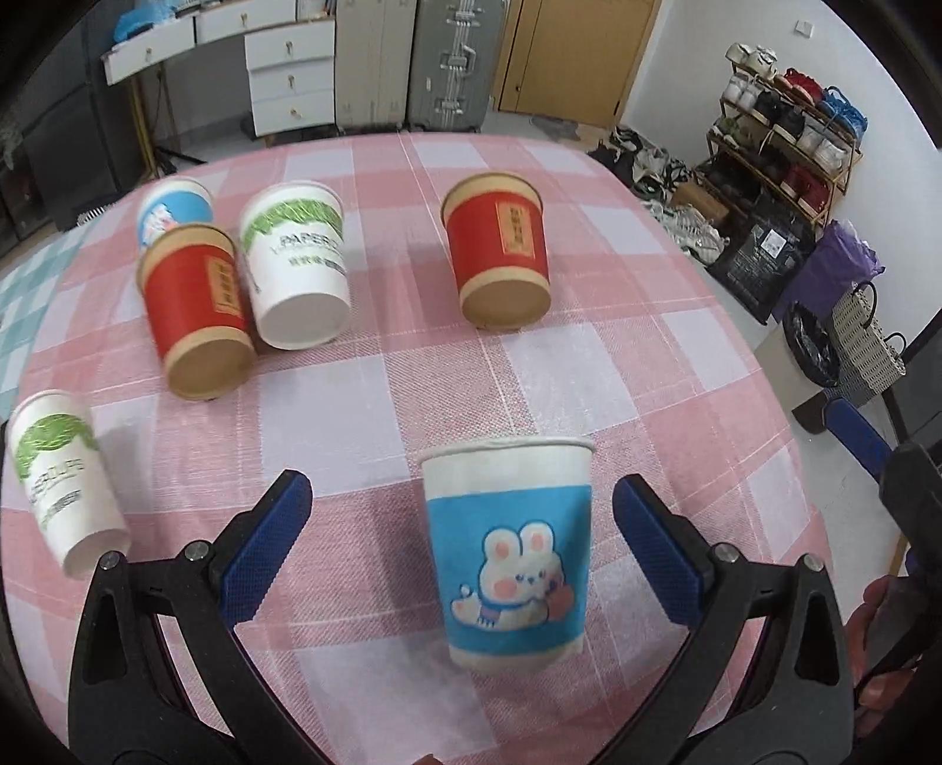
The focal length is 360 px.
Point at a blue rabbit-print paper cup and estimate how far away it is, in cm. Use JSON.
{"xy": [508, 505], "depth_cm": 10.8}
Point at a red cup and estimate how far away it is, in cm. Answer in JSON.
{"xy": [492, 216], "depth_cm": 19.9}
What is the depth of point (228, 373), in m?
0.16
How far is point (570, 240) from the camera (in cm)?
30.1
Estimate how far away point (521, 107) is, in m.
1.76
